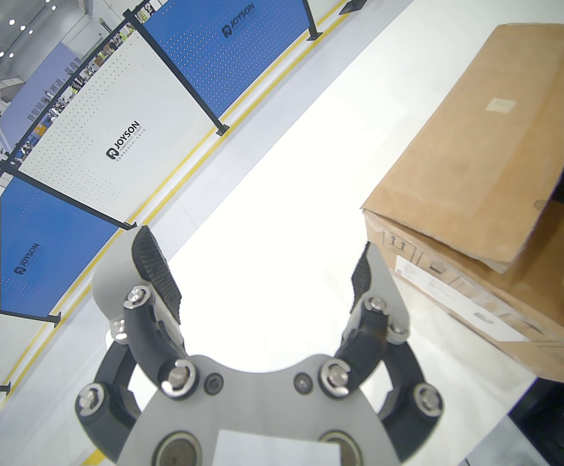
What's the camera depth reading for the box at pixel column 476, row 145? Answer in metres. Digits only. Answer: 0.177
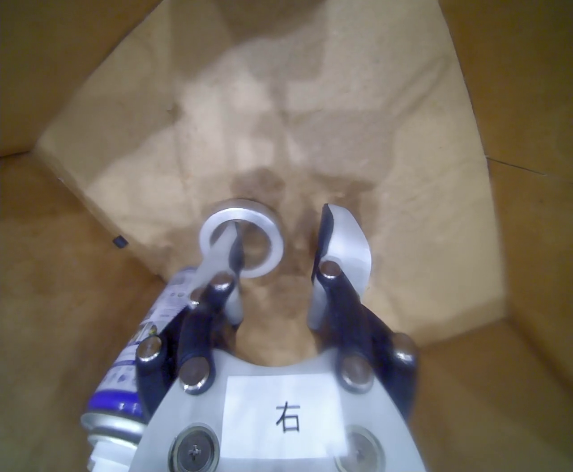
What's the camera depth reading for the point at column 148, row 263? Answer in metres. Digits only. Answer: 0.155
